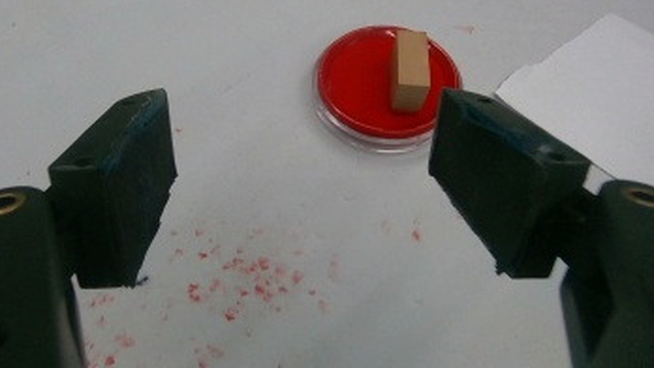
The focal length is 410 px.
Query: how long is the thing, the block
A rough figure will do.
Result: Approx. 0.04 m.
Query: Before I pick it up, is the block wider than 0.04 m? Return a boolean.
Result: False
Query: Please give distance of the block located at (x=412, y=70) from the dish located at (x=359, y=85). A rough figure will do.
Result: Approx. 0.03 m.
